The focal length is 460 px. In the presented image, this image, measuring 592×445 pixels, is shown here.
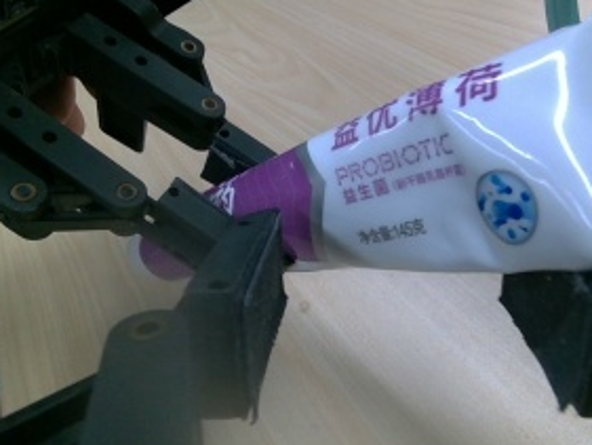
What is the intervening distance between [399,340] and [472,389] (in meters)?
0.035

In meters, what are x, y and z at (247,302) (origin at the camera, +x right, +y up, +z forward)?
(-0.007, -0.012, 0.071)

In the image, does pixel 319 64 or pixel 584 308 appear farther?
pixel 319 64

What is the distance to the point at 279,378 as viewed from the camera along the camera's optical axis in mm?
201

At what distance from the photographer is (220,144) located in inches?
5.57

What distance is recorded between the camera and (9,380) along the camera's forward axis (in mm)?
265

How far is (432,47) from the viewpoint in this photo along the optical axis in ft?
1.005

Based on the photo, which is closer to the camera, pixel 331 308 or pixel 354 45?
pixel 331 308

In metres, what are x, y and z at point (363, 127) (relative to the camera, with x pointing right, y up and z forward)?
(0.015, 0.020, 0.096)

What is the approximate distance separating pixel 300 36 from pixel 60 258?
244 millimetres

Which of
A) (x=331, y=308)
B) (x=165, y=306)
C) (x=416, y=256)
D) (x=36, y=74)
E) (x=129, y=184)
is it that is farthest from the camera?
(x=165, y=306)

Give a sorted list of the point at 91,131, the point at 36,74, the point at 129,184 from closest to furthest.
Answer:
the point at 129,184 → the point at 36,74 → the point at 91,131

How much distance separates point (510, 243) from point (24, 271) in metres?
0.325

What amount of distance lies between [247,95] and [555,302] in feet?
1.023

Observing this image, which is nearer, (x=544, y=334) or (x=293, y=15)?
(x=544, y=334)

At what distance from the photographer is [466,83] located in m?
0.080

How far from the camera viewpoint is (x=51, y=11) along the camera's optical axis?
137 millimetres

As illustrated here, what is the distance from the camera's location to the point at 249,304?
7.2cm

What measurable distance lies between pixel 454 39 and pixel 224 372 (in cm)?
29.9

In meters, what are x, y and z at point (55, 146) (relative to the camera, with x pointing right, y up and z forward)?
(-0.058, 0.019, 0.119)

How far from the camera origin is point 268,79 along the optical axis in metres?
0.358

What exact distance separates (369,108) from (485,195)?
0.221 metres

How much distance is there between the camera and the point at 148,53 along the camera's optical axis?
144 millimetres
